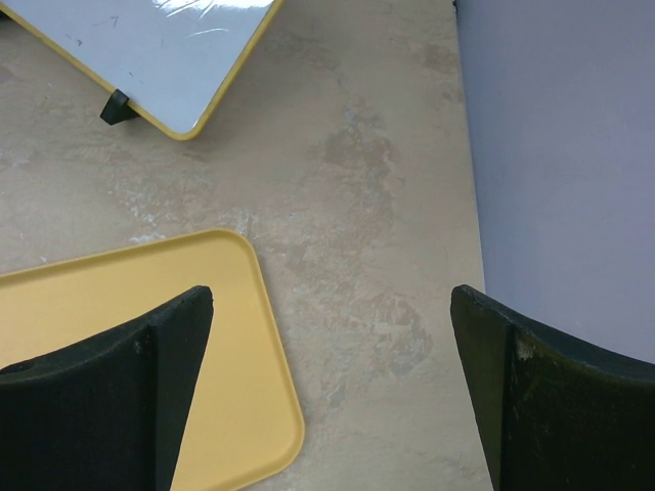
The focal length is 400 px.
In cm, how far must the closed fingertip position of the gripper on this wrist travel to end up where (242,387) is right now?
24.4

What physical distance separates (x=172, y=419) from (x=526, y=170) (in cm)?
42.3

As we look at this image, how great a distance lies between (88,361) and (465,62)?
586 millimetres

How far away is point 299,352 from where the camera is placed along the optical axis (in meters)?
0.378

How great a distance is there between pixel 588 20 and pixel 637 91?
94mm

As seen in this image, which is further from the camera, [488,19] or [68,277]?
[488,19]

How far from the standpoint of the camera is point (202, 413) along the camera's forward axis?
1.119 ft

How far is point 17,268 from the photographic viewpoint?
0.332 m

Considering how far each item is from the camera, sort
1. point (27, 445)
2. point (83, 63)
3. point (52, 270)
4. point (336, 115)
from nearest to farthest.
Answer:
point (27, 445) → point (52, 270) → point (83, 63) → point (336, 115)

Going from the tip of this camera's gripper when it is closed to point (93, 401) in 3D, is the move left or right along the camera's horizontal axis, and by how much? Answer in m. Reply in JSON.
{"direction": "left", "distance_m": 0.045}

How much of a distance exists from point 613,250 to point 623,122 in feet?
0.344

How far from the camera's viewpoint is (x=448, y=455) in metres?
0.393

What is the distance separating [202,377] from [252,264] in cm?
11.0

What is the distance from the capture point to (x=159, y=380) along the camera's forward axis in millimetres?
104

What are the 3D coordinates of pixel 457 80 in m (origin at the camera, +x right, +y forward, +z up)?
(0.160, 0.516, 0.220)

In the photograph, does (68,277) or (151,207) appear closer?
(68,277)

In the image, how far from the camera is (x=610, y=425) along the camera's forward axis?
0.064 meters

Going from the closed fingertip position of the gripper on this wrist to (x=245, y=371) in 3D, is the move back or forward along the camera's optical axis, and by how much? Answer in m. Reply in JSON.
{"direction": "forward", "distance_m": 0.209}

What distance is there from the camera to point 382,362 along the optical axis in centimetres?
39.8

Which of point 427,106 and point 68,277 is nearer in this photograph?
point 68,277

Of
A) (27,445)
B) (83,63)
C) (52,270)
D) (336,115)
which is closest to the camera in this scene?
(27,445)

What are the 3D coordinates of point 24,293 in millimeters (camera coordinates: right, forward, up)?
(-256, 327, -35)

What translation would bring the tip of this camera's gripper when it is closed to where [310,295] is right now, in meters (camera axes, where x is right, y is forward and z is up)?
(-0.022, 0.245, -0.028)

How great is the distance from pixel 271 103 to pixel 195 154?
0.101 meters

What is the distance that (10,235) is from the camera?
33.7cm

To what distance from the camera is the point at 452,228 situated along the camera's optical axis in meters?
0.459

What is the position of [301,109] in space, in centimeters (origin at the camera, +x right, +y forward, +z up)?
(-3.6, 44.2, 15.5)
